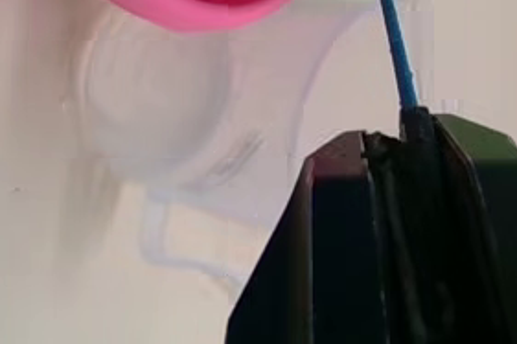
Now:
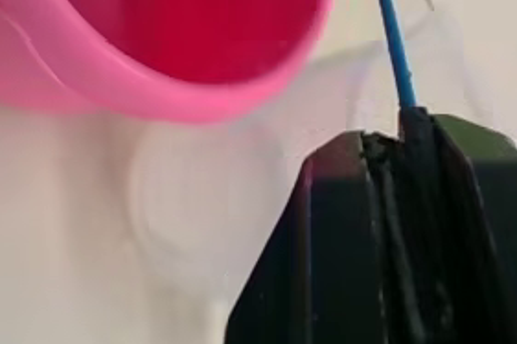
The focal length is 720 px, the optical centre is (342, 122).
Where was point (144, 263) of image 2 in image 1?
[77, 128]
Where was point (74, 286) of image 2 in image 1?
[6, 130]
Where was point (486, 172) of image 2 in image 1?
on the gripper
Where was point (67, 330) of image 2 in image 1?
out of view
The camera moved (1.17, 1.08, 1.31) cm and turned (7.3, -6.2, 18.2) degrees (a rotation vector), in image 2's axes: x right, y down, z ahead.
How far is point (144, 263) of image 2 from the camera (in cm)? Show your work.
Same point in image 1: (77, 128)
Lens distortion: small
Without the rotation = (77, 128) rotated by (-7.3, 6.2, -18.2) degrees = (187, 287)
Disparity in x = 187 - 144 = 43 px
Pixels from centre = 187 - 342 = -155 px
Depth = (focal length × move right - pixels from centre × move ahead) / disparity = (720 × 1.17 - (-155) × 1.31) / 43 = (842.4 - (-203.05)) / 43 = 1045.45 / 43 = 24.3 cm
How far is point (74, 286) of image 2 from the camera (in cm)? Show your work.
Same point in image 1: (6, 130)
Lens distortion: small
Without the rotation = (6, 130) rotated by (-7.3, 6.2, -18.2) degrees = (123, 309)
Disparity in x = 123 - 74 = 49 px
Pixels from centre = 123 - 342 = -219 px
Depth = (focal length × move right - pixels from centre × move ahead) / disparity = (720 × 1.17 - (-219) × 1.31) / 49 = (842.4 - (-286.89)) / 49 = 1129.29 / 49 = 23.0 cm
